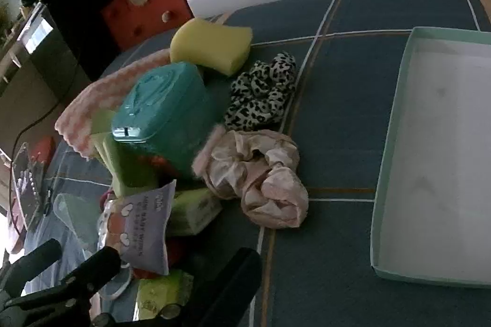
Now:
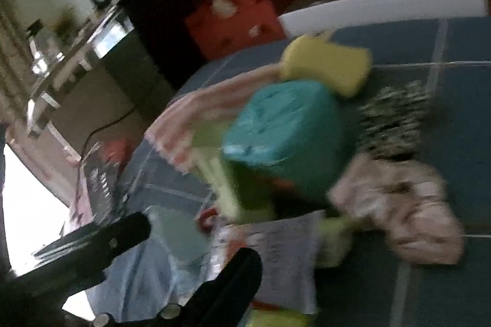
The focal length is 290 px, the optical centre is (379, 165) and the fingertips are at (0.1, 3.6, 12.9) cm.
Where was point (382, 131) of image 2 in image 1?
[245, 104]
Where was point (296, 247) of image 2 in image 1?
[157, 215]
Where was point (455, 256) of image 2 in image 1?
[299, 219]
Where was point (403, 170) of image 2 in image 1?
[254, 139]
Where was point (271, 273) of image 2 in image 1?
[138, 240]
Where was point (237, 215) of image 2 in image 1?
[121, 192]
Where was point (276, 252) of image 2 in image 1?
[142, 220]
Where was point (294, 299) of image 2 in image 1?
[156, 264]
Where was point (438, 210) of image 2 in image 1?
[281, 175]
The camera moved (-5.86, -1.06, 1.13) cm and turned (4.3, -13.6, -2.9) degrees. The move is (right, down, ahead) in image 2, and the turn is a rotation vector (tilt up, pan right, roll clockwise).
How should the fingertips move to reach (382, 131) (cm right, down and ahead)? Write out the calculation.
Match in image 1: (245, 104)
Lens distortion: too large to triangulate
Estimated depth ≈ 23.7 cm
Right of the camera = (x − centre x) × depth / focal length = (382 − 379) × 23.7 / 290 = 0.2 cm
Down from the camera = (y − centre y) × depth / focal length = (131 − 165) × 23.7 / 290 = -2.8 cm
From the fingertips = (right, down, depth) − fingertips = (0.2, -2.8, 23.7) − (0.1, 3.6, 12.9) = (0.1, -6.4, 10.8) cm
Would closing now pinch that exact spot? no
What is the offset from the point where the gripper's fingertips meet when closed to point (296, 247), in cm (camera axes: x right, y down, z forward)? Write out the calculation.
Match in image 1: (157, 215)
Lens distortion: too large to triangulate
Estimated depth ≈ 16.0 cm
Right of the camera ≈ -4.9 cm
Down from the camera ≈ 4.8 cm
From the fingertips = (right, down, depth) − fingertips = (-4.9, 4.8, 16.0) − (0.1, 3.6, 12.9) = (-5.0, 1.2, 3.1) cm
Would closing now pinch that exact spot? no
